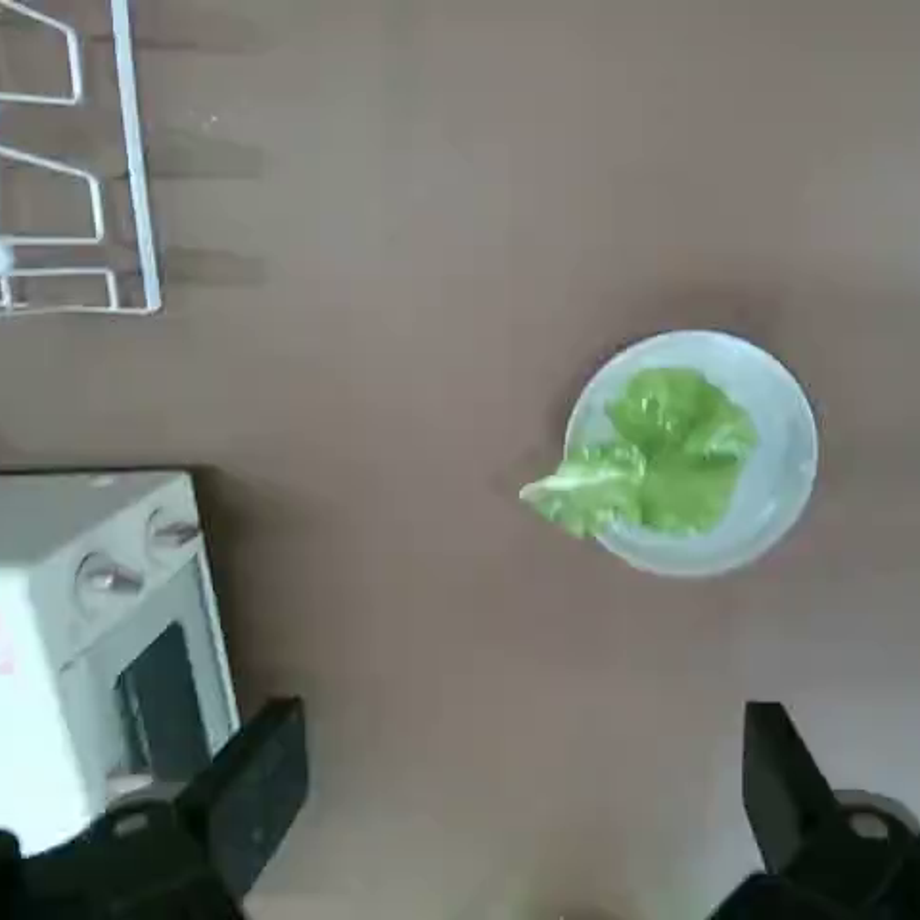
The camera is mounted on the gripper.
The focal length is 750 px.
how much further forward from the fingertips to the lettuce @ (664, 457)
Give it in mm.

397 mm

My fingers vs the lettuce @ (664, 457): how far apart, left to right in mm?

right by 72 mm

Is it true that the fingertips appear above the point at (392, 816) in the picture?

yes

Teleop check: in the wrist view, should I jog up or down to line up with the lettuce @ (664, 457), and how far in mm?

up by 11 mm

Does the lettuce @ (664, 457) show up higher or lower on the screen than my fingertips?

higher

